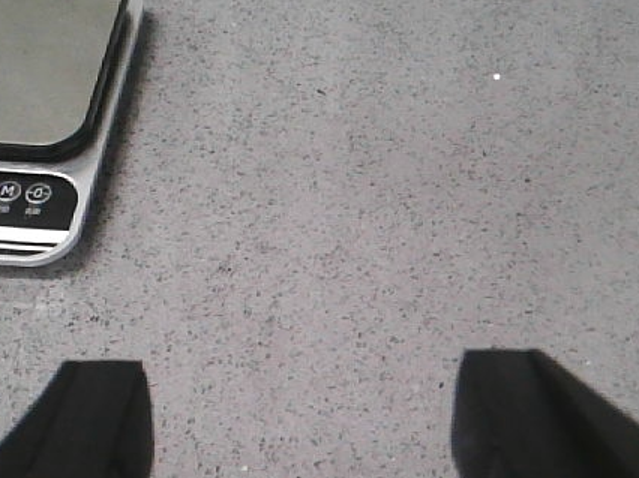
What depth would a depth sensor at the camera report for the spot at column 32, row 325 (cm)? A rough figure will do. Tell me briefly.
Looks like 33 cm.
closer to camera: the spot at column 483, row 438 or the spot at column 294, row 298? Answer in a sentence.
The spot at column 483, row 438 is closest.
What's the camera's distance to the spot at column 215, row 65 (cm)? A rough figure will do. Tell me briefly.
Depth: 44 cm.
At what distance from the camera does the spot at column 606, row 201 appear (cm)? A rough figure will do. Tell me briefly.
Maybe 40 cm.
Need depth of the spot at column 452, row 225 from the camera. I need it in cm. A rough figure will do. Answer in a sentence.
I'd say 38 cm.
